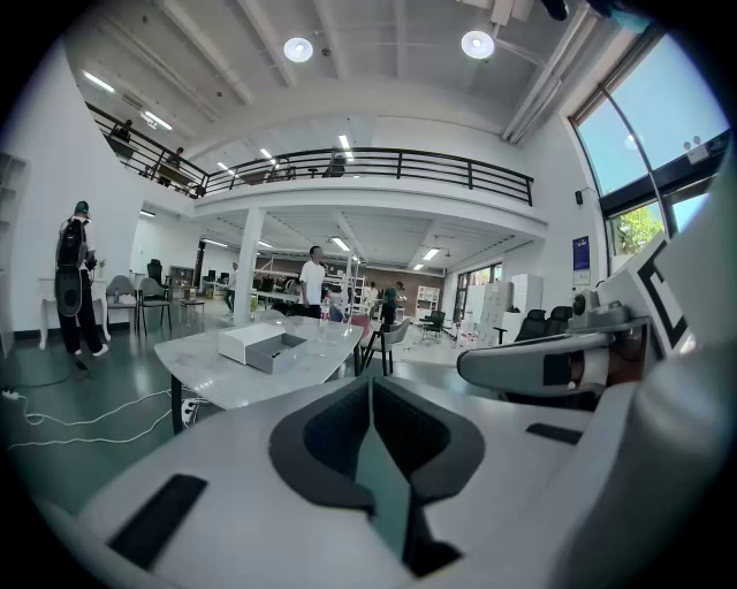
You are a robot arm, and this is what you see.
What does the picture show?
A fisheye view of a bright, high-ceilinged workspace with a mezzanine, people standing around, chairs, and a table holding an open box, with a grey and black gripper in the foreground.

depth check: the box located at column 274, row 349 vs the point at column 394, row 220, which is farther
the point at column 394, row 220

Is it the case that the point at column 286, row 308 lies farther from the camera than the point at column 403, row 189? (yes/no)
yes

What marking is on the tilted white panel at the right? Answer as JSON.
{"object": "tilted white panel", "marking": "thick black angular outline"}

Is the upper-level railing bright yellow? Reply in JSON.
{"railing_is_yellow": false, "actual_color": "black"}

